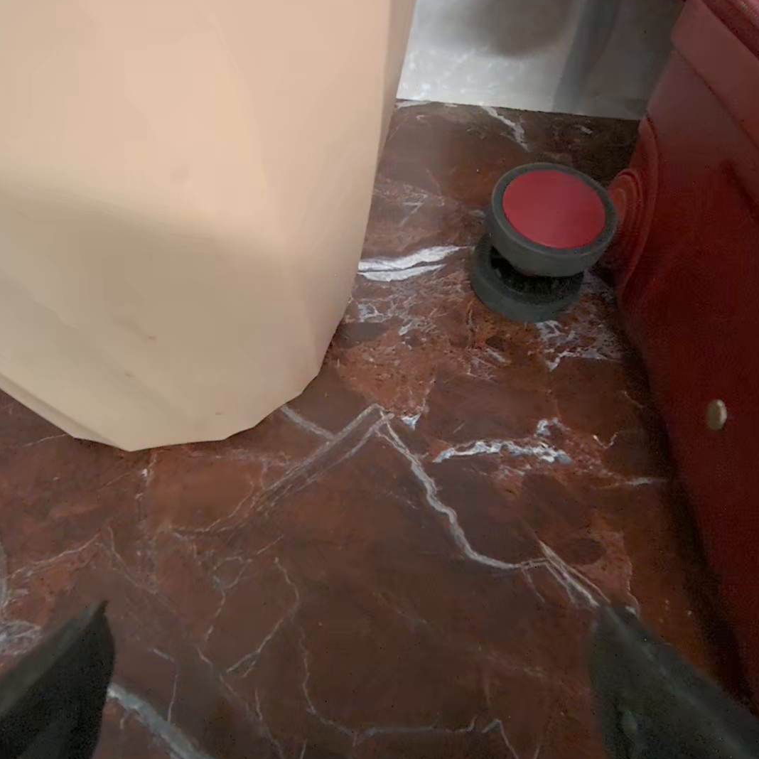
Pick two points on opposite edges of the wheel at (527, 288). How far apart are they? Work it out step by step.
Actual span: about 5.1 cm
Edge pixels: (471, 266), (570, 306)
Span in pixels = sqrt((570 - 471)^2 + (306 - 266)^2) = 107 px
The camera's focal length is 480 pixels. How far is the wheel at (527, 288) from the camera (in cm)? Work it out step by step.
Depth = focal length * actual span / span in pixels = 480 * 5.1 / 107 = 22.9 cm
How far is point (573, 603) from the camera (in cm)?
16.2
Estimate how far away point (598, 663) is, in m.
0.092
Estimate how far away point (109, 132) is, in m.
0.080
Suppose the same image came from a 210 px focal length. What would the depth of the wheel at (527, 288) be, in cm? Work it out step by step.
Depth = focal length * actual span / span in pixels = 210 * 5.1 / 107 = 10.0 cm
